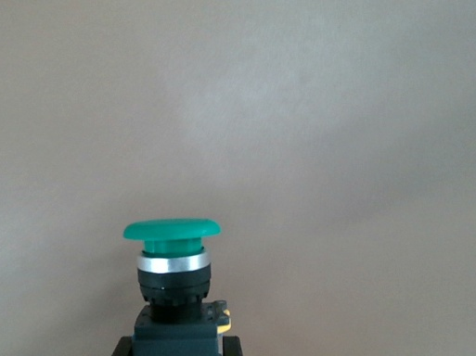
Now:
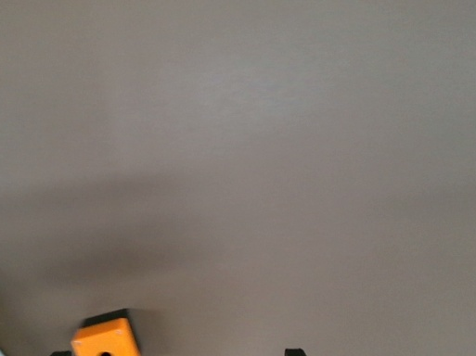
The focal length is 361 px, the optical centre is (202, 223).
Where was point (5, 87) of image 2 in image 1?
[9, 127]
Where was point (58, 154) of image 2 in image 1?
[115, 196]
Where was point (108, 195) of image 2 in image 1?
hidden
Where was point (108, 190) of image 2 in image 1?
hidden
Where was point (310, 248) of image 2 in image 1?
out of view
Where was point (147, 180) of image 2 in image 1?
[260, 187]
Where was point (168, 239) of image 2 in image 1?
[319, 268]
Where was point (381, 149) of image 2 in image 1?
out of view
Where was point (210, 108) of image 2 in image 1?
[322, 36]
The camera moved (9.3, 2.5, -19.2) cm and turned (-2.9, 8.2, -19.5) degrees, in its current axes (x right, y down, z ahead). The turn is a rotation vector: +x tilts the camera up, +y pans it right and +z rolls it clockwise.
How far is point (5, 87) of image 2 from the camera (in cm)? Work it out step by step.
Same point in image 1: (9, 127)
Lens distortion: small
Without the rotation = (9, 127) rotated by (2.9, -8.2, 19.5) degrees = (-14, 23)
Shift in y = 23 - 87 = -64 px
Pixels from centre = 23 - 223 = -200 px
Depth = (focal length · move down - pixels from centre · move ahead) / shift = (361 · 2.5 - (-200) · (-19.2)) / (-64) = (902.5 - 3840) / (-64) = -2937.5 / (-64) = 45.9 cm
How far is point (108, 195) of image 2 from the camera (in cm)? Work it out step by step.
Same point in image 1: hidden, so can't triangulate
Estimated depth ≈ 50.6 cm
